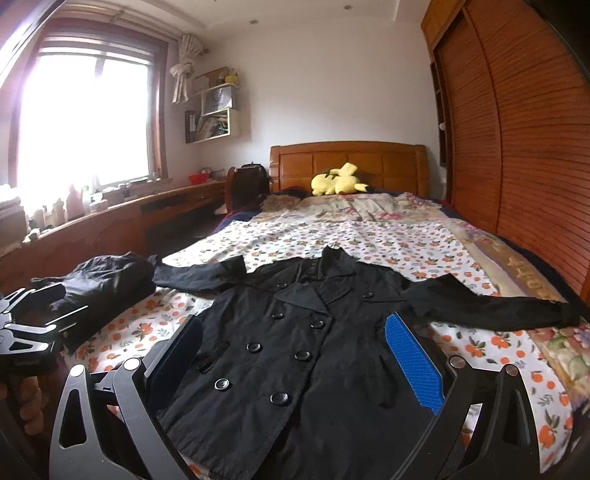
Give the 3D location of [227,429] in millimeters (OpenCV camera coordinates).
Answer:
(-83, 216, 203)

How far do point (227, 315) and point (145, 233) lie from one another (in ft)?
3.842

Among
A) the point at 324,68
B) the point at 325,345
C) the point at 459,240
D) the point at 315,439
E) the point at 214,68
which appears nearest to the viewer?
the point at 315,439

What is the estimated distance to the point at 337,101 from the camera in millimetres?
1759

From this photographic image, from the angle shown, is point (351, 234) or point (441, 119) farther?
point (441, 119)

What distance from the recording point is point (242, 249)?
0.854 meters

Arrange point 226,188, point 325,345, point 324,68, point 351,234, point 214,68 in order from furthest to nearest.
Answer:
point 214,68, point 324,68, point 226,188, point 351,234, point 325,345

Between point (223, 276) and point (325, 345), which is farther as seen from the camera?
point (223, 276)

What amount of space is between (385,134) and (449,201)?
2.757 feet

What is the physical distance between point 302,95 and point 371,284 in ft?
6.640

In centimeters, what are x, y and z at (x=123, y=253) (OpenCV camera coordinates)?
(-101.5, 1.4, 105.8)

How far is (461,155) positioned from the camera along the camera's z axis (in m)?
1.148

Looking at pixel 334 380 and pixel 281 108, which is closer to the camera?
pixel 334 380

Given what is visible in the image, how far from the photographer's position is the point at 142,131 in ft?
5.006

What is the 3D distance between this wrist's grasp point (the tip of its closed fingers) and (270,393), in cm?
21.3

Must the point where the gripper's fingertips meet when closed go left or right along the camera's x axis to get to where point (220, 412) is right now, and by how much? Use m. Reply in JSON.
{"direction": "left", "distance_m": 0.099}

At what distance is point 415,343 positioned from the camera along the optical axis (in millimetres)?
79

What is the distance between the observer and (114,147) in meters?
1.278

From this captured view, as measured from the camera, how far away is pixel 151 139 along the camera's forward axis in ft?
5.345

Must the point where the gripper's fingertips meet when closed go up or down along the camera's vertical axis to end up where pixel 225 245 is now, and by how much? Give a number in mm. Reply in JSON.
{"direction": "up", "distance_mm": 62}

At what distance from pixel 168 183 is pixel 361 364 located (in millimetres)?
2177

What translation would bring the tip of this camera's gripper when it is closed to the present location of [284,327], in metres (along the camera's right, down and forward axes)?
(-0.022, 0.110, 0.292)

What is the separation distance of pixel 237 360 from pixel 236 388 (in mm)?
63

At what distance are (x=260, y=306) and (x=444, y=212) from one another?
1360 mm

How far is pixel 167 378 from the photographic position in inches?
2.70

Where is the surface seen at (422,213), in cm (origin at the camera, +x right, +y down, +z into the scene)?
(82.3, -24.5, 129.5)

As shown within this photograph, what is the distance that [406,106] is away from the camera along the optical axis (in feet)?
5.256
